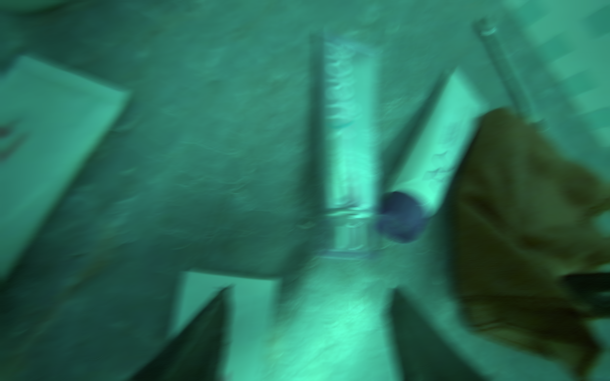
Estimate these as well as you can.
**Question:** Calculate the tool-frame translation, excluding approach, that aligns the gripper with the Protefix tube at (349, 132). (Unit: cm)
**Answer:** Right 2.7 cm; up 5.6 cm.

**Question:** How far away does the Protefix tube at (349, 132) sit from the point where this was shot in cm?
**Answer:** About 13.0 cm.

